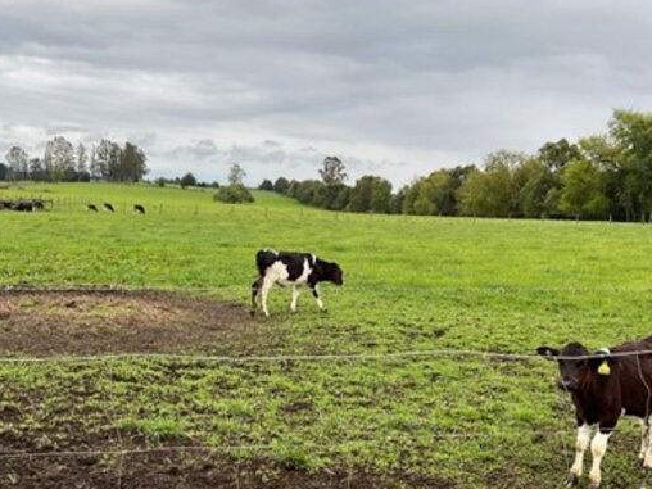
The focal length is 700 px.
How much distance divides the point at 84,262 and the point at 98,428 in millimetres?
14448

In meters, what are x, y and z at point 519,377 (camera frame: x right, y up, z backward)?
(2.70, -1.87, -9.82)

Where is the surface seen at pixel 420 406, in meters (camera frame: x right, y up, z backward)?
(1.12, -1.93, -8.34)

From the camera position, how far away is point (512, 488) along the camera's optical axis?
628 centimetres

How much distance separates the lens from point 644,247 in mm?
31086

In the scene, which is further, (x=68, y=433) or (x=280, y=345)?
(x=280, y=345)

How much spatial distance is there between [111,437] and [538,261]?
21.0m

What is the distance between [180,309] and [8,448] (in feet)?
24.8

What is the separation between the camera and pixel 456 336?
491 inches

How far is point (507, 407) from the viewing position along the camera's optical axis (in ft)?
27.8

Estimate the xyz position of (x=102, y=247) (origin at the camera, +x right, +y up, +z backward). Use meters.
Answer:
(-7.95, -0.09, -24.60)

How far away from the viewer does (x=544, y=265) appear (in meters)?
24.3

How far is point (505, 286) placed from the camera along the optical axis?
1907 centimetres

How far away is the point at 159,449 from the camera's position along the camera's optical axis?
6.37 metres

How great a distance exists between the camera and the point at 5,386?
828 centimetres

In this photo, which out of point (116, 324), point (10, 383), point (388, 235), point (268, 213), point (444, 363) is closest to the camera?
point (10, 383)

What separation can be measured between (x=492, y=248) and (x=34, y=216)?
28.0 meters

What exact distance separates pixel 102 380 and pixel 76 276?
1015 centimetres

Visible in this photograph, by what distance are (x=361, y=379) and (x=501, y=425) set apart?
208cm

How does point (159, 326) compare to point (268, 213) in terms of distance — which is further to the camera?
point (268, 213)

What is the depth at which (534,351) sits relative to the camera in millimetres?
11545

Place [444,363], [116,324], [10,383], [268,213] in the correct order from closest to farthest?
[10,383] < [444,363] < [116,324] < [268,213]

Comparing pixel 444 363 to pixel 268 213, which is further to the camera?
pixel 268 213
